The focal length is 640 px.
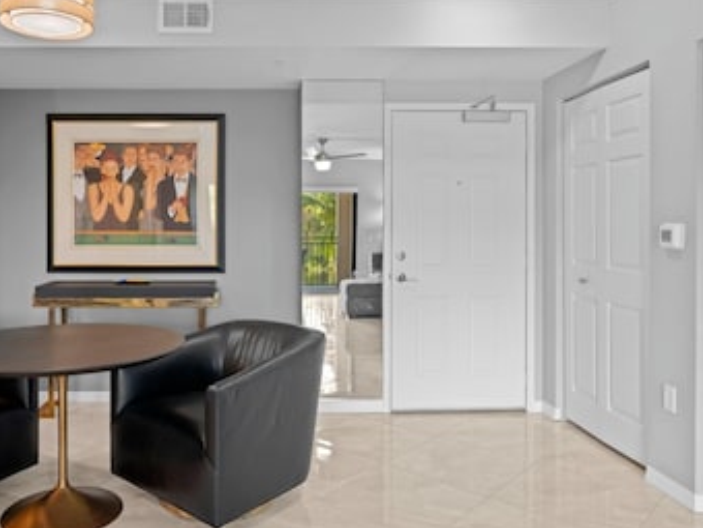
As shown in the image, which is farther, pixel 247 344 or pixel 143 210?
pixel 143 210

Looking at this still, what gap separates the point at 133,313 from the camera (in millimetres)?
4456

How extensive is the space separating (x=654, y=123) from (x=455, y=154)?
1.29 metres

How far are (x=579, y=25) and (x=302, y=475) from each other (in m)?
2.71

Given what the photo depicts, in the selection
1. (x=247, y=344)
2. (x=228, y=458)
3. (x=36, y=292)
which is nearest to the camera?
(x=228, y=458)

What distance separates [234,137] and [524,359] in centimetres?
245

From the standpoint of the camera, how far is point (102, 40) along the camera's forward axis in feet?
10.3

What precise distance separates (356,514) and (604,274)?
6.37ft

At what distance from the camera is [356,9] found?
334 cm

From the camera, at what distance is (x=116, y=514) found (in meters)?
2.64

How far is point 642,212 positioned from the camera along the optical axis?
11.2ft

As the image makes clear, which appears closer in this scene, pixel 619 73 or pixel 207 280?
pixel 619 73

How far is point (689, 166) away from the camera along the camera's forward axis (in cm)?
302

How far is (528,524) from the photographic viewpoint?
9.41ft

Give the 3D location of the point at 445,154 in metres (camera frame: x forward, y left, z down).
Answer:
(4.29, -0.60, -0.73)

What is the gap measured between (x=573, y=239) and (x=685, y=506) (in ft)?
5.06

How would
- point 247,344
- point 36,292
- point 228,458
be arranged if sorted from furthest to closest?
1. point 36,292
2. point 247,344
3. point 228,458

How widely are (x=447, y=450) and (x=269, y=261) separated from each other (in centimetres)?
166

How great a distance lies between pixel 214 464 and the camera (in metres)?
2.44

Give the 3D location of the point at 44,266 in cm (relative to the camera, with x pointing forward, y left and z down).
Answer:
(419, 215, 2)

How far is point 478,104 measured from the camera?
14.0ft

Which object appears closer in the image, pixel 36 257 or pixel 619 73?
pixel 619 73

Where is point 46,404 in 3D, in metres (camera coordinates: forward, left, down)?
(3.97, 1.99, 0.92)
